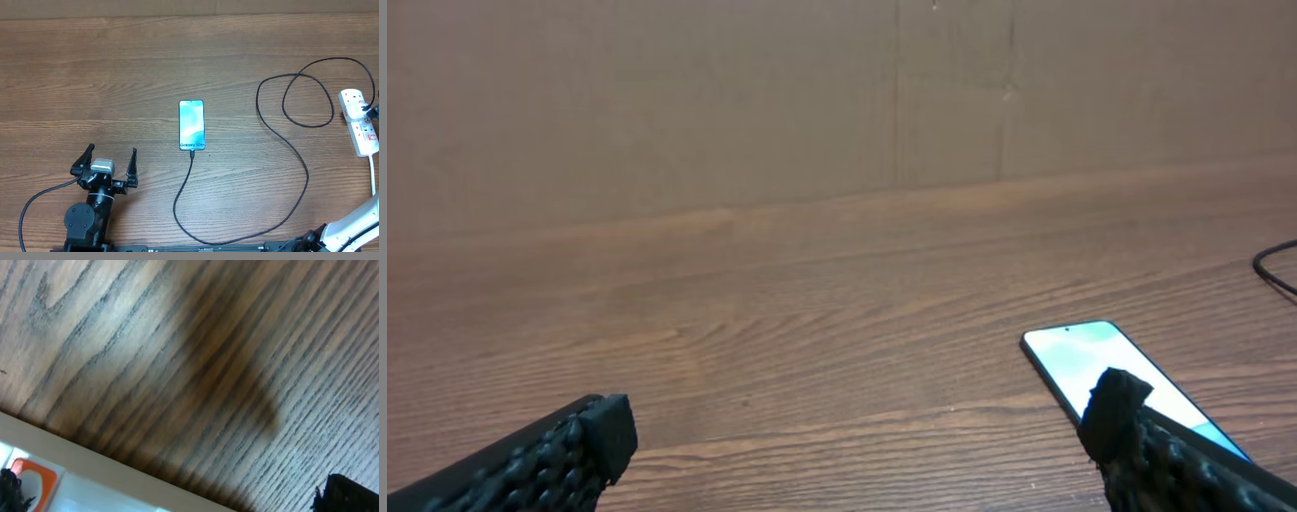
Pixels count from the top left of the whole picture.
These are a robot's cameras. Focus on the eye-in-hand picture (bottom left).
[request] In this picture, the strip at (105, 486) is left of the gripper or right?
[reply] Left.
